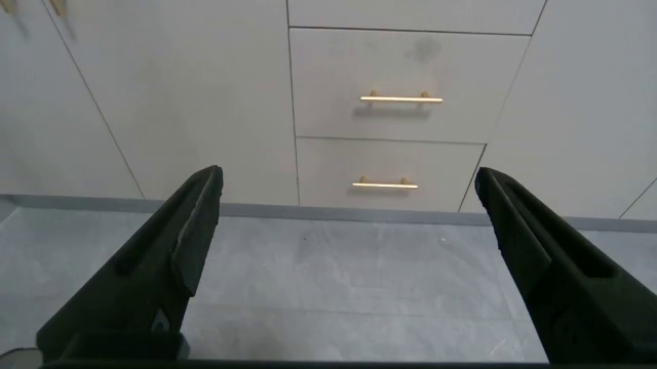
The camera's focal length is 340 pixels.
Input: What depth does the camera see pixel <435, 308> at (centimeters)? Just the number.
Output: 75.3
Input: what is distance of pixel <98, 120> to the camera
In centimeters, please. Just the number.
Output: 73.9
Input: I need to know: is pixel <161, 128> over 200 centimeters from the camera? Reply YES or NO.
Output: NO
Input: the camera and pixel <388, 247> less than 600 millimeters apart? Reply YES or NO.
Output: NO
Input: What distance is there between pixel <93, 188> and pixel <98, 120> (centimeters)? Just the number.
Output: 26.3
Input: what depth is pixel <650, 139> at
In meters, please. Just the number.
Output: 0.731
